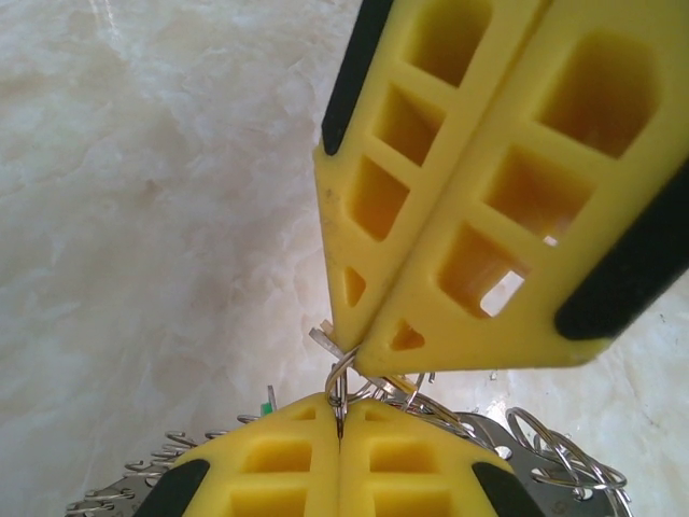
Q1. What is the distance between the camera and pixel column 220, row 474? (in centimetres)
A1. About 6.1 centimetres

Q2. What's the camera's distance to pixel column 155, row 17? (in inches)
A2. About 13.6 inches

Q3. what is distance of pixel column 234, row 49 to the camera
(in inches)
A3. About 13.4 inches

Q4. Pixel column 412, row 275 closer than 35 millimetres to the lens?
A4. Nope

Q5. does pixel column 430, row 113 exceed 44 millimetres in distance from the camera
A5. Yep

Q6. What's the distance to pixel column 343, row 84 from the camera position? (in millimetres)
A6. About 67 millimetres

